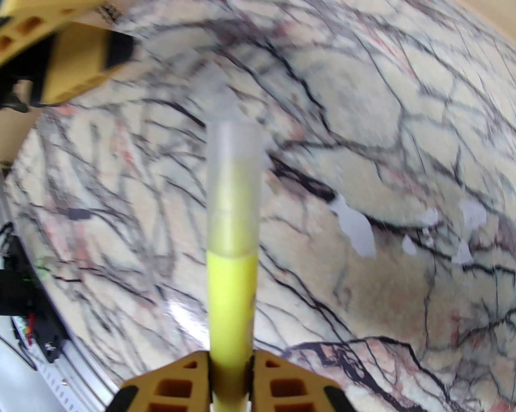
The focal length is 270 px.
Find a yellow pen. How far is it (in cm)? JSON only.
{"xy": [235, 146], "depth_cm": 6.6}
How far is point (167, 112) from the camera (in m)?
0.264
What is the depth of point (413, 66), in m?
0.194
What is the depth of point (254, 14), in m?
0.269
